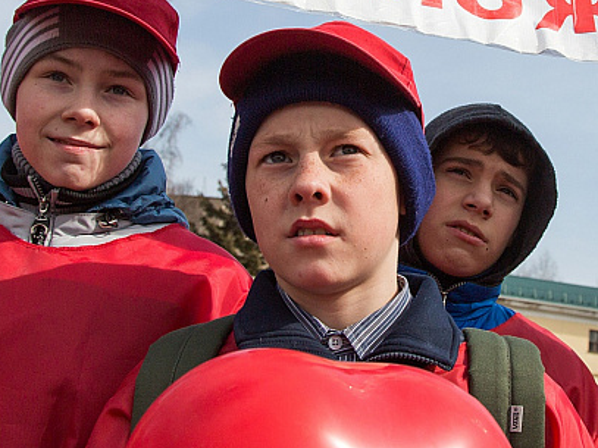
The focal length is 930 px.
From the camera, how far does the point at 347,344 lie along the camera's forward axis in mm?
2045

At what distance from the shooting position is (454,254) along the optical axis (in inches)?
125

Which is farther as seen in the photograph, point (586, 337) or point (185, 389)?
point (586, 337)

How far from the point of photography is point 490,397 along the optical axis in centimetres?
190

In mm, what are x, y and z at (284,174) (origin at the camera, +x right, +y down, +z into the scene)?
(-31, -111, 2063)

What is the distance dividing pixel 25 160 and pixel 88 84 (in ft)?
0.89

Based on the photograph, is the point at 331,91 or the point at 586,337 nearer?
the point at 331,91

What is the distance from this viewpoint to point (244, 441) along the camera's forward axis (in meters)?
1.21

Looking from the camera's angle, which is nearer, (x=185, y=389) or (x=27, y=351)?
(x=185, y=389)

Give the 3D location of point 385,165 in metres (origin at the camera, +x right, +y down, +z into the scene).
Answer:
(0.20, -0.13, 2.11)

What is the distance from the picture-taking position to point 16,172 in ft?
8.40

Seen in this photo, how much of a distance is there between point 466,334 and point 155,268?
2.83 feet

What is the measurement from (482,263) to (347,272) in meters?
1.30

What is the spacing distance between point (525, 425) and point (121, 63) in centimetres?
140

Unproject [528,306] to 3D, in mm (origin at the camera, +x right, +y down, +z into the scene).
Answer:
(10632, 3797, 43030)

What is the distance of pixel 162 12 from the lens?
2.60 metres

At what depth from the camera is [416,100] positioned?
7.08ft

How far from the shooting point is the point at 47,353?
231 centimetres

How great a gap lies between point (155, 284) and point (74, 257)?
0.21 metres

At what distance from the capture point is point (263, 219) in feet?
6.80

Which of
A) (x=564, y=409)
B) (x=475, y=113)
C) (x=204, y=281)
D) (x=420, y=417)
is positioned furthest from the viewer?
(x=475, y=113)

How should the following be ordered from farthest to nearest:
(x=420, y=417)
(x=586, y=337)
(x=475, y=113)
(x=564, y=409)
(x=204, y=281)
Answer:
(x=586, y=337) > (x=475, y=113) > (x=204, y=281) > (x=564, y=409) > (x=420, y=417)

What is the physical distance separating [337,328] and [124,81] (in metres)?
0.93
